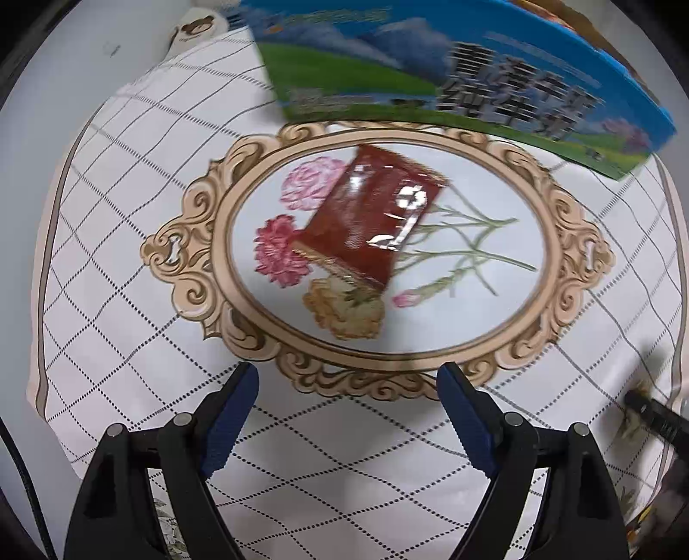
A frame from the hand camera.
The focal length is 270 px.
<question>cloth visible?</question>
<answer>yep</answer>
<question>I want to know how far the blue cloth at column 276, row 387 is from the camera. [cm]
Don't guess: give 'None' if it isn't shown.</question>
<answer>None</answer>
